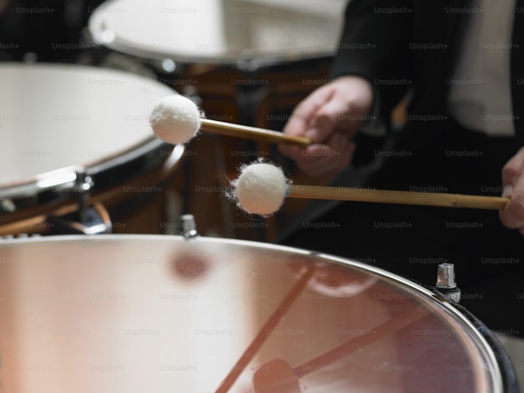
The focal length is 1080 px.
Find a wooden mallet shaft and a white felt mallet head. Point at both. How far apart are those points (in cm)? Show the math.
Wooden mallet shaft: at (398, 196), depth ≈ 87.4 cm
White felt mallet head: at (260, 188), depth ≈ 81.9 cm
Gap across the image ≈ 10.8 cm
Depth gap = 87.4 − 81.9 = 5.5 cm
Total distance = √(gap across the image² + depth gap²) = √(10.8² + 5.5²) = 12.1 cm
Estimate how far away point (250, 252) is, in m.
0.91
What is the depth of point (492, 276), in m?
1.07
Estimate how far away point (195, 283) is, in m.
0.86
